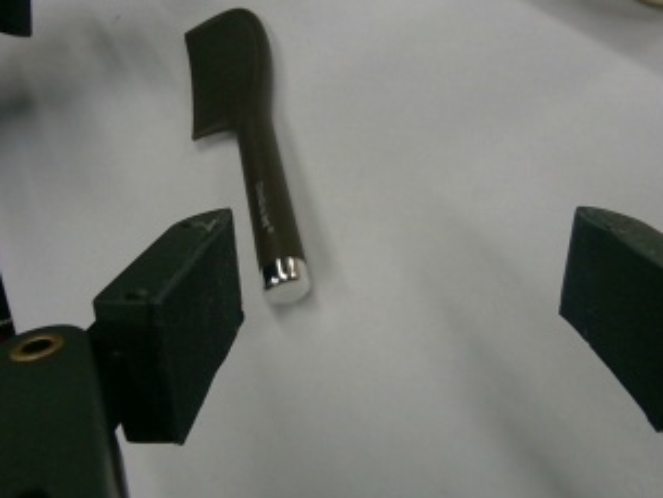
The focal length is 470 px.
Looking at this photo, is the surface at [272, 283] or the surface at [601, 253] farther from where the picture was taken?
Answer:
The surface at [272, 283] is more distant.
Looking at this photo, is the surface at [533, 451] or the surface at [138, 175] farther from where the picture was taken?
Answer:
The surface at [138, 175] is more distant.
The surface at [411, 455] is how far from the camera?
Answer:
About 15.2 centimeters from the camera.
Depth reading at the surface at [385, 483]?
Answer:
About 15.1 centimeters.
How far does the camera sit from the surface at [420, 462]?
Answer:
Depth: 15.0 centimeters.
